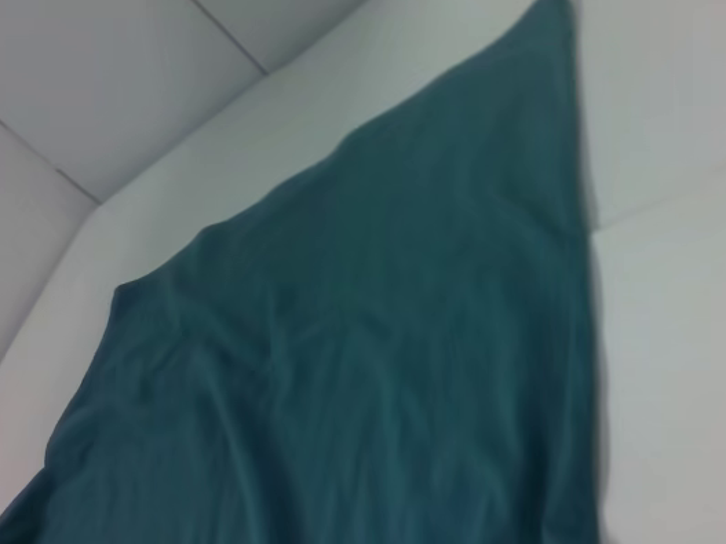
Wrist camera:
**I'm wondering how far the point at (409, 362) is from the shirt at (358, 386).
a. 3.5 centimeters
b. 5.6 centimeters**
a

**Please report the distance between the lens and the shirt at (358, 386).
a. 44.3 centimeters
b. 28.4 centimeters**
a

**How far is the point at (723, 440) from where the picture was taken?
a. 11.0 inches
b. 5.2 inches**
a

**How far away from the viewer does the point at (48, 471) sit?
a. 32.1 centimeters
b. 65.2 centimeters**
b

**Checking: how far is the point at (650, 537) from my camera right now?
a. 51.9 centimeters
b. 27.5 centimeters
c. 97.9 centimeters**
b

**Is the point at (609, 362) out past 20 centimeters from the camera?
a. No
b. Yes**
b

